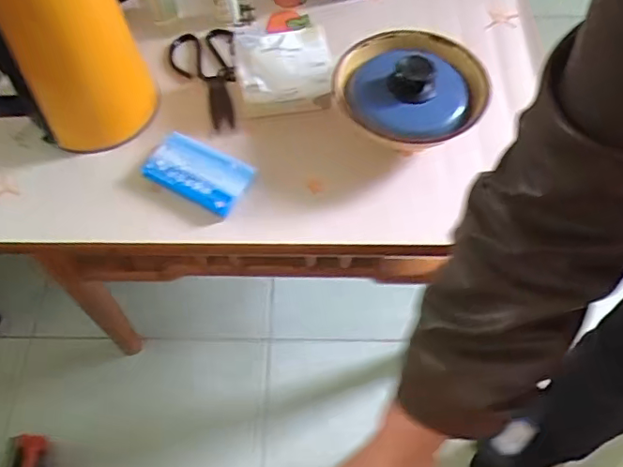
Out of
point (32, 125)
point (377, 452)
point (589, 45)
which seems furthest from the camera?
point (32, 125)

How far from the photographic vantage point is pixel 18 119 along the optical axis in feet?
2.310

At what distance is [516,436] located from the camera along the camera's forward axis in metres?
0.401

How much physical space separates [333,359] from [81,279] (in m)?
0.562

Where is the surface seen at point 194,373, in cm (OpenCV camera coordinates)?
(-25.3, 30.4, 118.4)

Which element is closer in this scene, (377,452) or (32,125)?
(377,452)

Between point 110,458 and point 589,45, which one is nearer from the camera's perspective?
point 589,45

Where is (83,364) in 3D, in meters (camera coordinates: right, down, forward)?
(-0.505, 0.290, 1.212)

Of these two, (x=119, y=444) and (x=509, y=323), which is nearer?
(x=509, y=323)

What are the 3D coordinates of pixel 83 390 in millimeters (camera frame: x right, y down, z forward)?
(-472, 326, 1133)

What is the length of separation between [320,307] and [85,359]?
53.9 centimetres

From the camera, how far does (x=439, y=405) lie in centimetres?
39.0

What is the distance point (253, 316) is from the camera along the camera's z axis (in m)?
1.178

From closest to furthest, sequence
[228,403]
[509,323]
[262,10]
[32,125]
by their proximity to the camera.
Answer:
[509,323] < [32,125] < [262,10] < [228,403]

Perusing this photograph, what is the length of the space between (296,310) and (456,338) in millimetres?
810

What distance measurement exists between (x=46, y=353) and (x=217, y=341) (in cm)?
39.8

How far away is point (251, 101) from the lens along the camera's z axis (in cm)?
71.9

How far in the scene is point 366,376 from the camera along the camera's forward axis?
1.132 metres

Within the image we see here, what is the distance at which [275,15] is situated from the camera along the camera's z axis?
0.907m

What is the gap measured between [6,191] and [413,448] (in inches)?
23.12

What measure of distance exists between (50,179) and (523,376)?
2.022 feet

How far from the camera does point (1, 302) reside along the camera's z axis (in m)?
1.202

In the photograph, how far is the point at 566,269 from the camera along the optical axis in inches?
12.89
